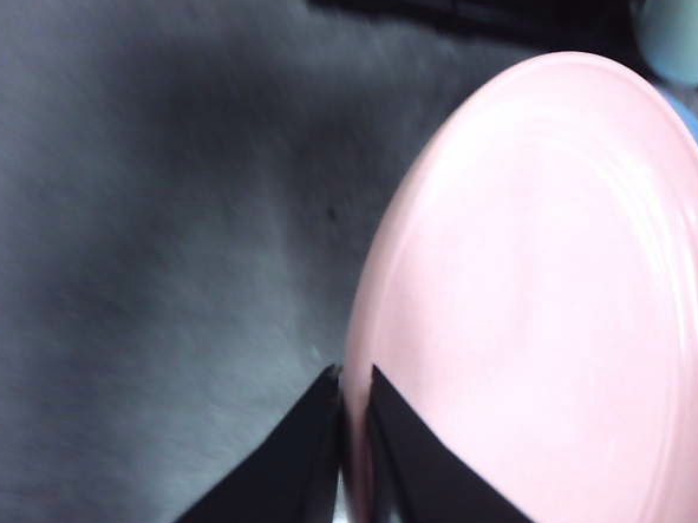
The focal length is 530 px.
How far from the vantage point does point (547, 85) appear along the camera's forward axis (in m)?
0.18

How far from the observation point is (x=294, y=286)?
0.886 feet

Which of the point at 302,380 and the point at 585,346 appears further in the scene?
the point at 302,380

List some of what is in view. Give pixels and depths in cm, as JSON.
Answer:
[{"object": "pink plate", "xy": [545, 301], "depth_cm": 19.9}]

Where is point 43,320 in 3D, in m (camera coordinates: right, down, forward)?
(-0.130, 0.025, 0.230)

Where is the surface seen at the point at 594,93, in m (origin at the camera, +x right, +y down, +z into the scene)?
(0.088, -0.060, 0.191)

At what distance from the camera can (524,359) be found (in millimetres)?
192

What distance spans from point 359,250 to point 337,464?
18.3 cm

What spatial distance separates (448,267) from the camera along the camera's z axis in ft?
0.56

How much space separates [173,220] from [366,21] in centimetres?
15.2

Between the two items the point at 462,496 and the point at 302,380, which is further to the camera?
the point at 302,380

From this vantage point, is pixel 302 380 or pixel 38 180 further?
pixel 302 380

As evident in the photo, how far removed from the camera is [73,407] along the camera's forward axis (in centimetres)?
23.2

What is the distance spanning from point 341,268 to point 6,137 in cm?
16.1

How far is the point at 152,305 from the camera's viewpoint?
0.25 m

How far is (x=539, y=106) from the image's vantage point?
0.18m

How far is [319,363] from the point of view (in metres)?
0.27

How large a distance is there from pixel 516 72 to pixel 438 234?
2.27 inches
